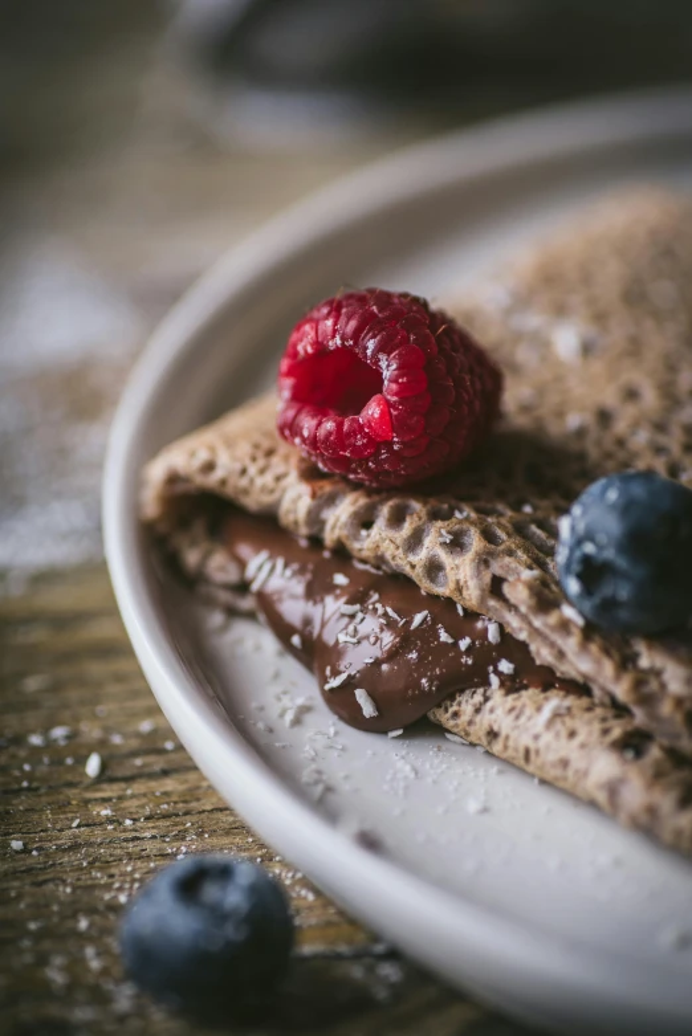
Looking at this photo, what's the depth of the red raspberry at <385, 388>? Answer: 146mm
The blueberry at <208, 937> is how far from the camera? Answer: 123mm
The chocolate filling at <371, 629> closer than 200mm to the lens? (Y/N) Answer: Y
distance from the red raspberry at <385, 388> to the blueberry at <208, 937>? Answer: 54mm
What is the true 3D distance from point <595, 647> to the chocolate filling at <371, 629>? Answer: 23mm
What's the 3D distance point <582, 735> to point <340, 721>? Answer: 25mm
